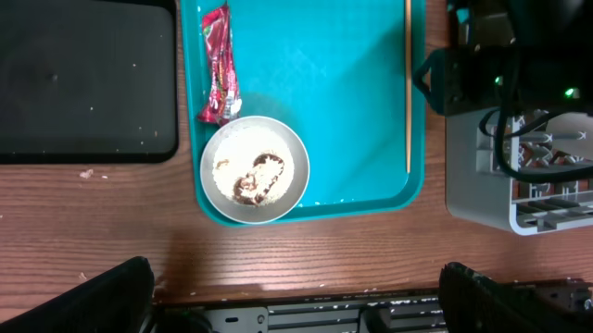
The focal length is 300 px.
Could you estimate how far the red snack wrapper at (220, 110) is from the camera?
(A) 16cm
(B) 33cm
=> B
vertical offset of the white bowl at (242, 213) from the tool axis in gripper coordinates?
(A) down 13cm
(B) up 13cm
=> A
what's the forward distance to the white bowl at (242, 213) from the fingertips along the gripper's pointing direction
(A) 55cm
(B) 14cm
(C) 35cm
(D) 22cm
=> D
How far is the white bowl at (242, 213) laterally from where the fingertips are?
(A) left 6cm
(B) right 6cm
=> A
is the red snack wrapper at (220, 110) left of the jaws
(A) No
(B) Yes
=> B
